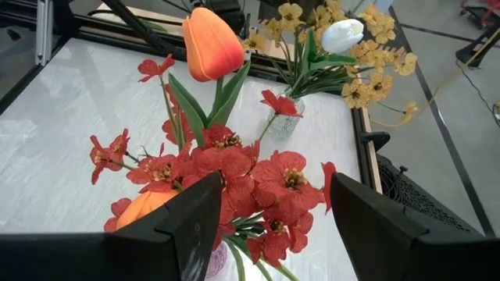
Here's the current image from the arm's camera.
If a radar at the camera scanned the scene, which of the pink vase or the green leaf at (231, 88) would give the shorter echo delay? Answer: The green leaf.
Suppose a radar at the camera lens pinged once. Would the echo off the pink vase arrive before the echo off the green leaf? Answer: No.
